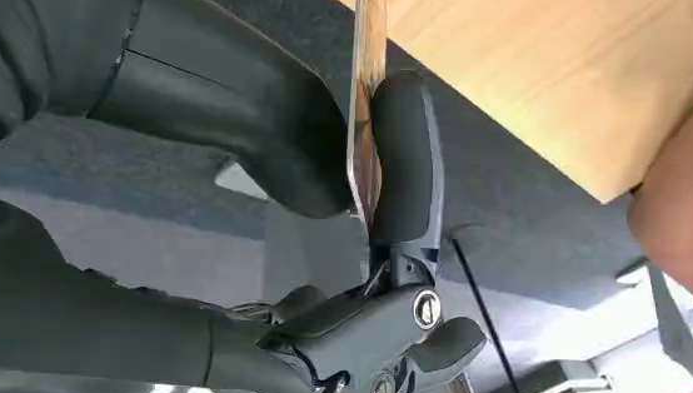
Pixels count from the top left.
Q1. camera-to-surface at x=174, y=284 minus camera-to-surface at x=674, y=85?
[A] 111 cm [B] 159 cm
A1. B

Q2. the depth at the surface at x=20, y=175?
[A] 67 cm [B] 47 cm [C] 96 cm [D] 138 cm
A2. D

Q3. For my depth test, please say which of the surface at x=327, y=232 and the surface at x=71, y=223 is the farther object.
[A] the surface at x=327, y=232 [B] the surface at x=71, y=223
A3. B

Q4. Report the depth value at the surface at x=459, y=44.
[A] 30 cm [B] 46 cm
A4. A

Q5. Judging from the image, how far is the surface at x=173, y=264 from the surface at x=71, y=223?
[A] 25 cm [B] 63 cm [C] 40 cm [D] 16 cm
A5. C

